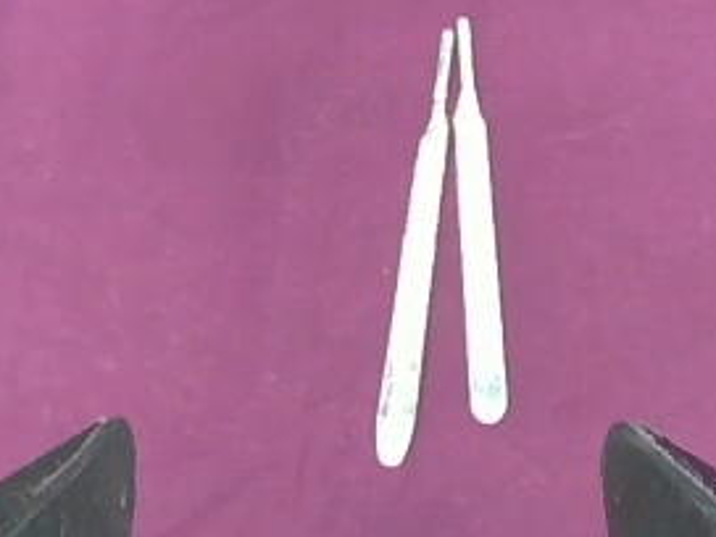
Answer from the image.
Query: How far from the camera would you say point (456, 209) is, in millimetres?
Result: About 322mm from the camera.
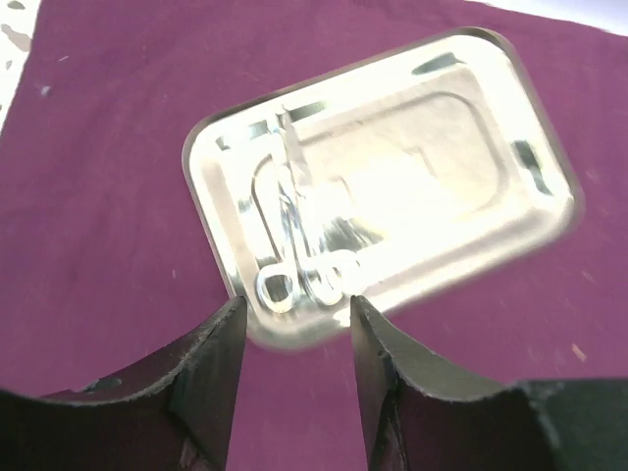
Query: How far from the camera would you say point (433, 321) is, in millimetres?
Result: About 257mm from the camera.
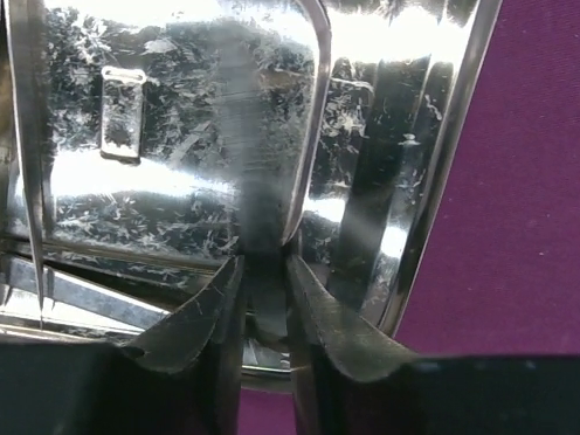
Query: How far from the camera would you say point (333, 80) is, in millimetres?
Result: About 126mm from the camera.
